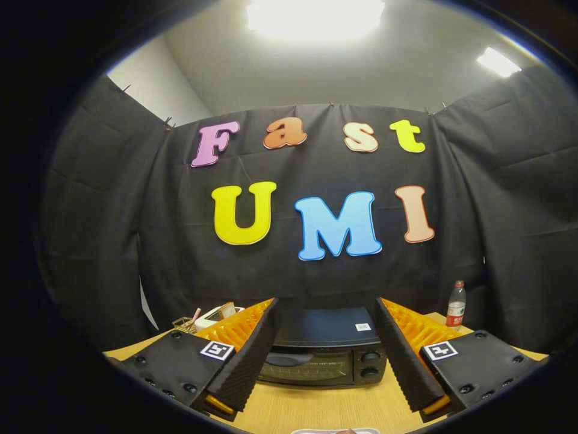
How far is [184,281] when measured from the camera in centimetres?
83.2

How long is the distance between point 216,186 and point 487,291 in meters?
1.461

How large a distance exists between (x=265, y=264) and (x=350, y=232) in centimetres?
39.5

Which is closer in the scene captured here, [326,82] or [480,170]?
[480,170]

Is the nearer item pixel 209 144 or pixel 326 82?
pixel 209 144

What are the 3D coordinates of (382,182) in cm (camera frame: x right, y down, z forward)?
(44.1, -19.9, 86.5)

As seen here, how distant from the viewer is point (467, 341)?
4.1cm

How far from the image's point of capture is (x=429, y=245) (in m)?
0.731

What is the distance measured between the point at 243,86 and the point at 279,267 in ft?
8.316

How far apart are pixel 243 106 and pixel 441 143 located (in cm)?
242.8

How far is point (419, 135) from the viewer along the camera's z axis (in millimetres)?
947

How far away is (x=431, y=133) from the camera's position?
0.940 metres

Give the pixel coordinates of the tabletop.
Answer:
[327,407]

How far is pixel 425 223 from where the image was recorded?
0.759 metres

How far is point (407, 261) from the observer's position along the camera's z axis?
2.375ft

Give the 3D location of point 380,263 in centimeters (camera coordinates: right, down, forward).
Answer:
(37.8, 22.6, 74.1)

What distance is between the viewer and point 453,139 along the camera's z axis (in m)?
0.793

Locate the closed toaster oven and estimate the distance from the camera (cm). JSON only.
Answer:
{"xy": [327, 353], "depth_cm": 27.0}

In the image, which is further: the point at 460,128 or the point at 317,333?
the point at 460,128
